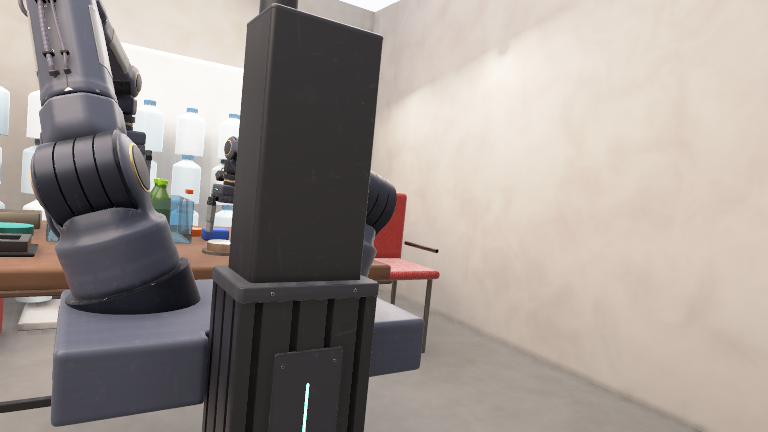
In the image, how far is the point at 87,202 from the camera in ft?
1.943

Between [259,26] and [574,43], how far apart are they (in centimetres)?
314.2

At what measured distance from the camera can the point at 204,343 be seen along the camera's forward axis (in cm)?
54.5

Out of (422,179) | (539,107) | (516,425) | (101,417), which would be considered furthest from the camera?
(422,179)

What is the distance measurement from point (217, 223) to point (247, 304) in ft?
11.301

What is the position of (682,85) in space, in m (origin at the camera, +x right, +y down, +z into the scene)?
(1.613, -0.705, 2.579)

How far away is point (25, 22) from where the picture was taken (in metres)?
3.722

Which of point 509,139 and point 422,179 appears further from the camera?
point 422,179

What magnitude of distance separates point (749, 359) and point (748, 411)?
24.5 cm

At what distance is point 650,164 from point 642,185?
0.408ft

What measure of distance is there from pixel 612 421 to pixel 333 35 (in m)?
2.598

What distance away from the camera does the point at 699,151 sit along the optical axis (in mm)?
2493

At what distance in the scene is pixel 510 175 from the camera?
357.0 centimetres

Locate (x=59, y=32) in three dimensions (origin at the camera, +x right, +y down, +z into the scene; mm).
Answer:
(-432, -244, 635)

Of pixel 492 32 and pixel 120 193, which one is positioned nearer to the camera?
pixel 120 193

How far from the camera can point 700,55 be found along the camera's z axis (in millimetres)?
2511

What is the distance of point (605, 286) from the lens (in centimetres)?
289.5

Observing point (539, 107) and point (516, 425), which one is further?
point (539, 107)

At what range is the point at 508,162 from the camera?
359.2 centimetres

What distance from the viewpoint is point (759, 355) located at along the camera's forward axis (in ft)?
7.336

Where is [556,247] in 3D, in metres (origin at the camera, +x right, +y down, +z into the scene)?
(1.157, 0.211, 3.201)

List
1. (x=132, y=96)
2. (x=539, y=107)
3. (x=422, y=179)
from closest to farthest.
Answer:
(x=132, y=96)
(x=539, y=107)
(x=422, y=179)

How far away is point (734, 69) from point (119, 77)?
2.722 metres
